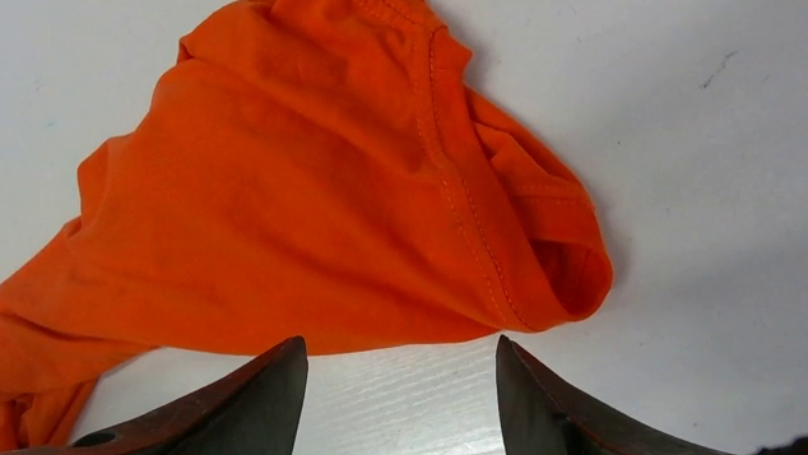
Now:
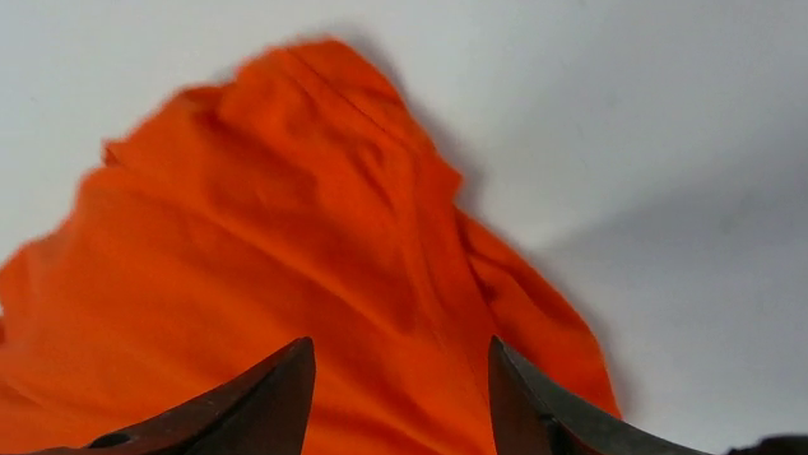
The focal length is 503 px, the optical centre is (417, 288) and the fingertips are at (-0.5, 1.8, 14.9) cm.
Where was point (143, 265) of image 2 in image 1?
[200, 136]
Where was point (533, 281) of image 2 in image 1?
[531, 142]
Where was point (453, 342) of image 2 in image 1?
[459, 193]
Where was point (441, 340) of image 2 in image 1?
[448, 188]
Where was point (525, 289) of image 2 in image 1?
[524, 148]
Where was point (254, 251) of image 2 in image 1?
[291, 116]
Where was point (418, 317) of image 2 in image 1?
[427, 166]
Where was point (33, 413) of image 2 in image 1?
[95, 284]
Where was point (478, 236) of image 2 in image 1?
[483, 105]
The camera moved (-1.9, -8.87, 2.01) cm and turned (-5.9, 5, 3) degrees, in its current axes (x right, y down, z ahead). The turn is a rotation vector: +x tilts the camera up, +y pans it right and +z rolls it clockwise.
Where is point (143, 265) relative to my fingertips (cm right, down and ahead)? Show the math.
Same point in image 1: (200, 136)
Lens distortion: small
Corrected for the turn = (200, 136) rotated by (5.9, -5, -3) degrees = (126, 83)
Parallax in y = 83 - 265 = -182 px
Pixels from centre = 83 - 288 = -205 px
Depth = (focal length * move down - pixels from centre * move ahead) / parallax = (503 * (-8.87) - (-205) * 2.01) / (-182) = (-4461.61 - (-412.05)) / (-182) = -4049.56 / (-182) = 22.3 cm
Right of the camera ~ -12.3 cm
Down from the camera ~ -1.0 cm
Offset = (right, down, depth) - fingertips = (-12.3, -1.0, 22.3) - (-0.5, 1.8, 14.9) = (-11.8, -2.8, 7.4) cm
Between the fingers? no
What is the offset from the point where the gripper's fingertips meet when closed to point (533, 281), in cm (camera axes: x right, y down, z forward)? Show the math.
Same point in image 1: (531, 142)
Lens distortion: small
Corrected for the turn = (531, 142) rotated by (5.9, -5, -3) degrees = (480, 82)
Parallax in y = 82 - 281 = -199 px
Pixels from centre = 82 - 288 = -206 px
Depth = (focal length * move down - pixels from centre * move ahead) / parallax = (503 * (-8.87) - (-206) * 2.01) / (-199) = (-4461.61 - (-414.06)) / (-199) = -4047.55 / (-199) = 20.3 cm
Right of the camera = (x - centre x) * depth / focal length = (533 - 417) * 20.3 / 503 = 4.7 cm
Down from the camera = (y - centre y) * depth / focal length = (281 - 288) * 20.3 / 503 = -0.3 cm
Offset = (right, down, depth) - fingertips = (4.7, -0.3, 20.3) - (-0.5, 1.8, 14.9) = (5.2, -2.1, 5.4) cm
Between the fingers? no
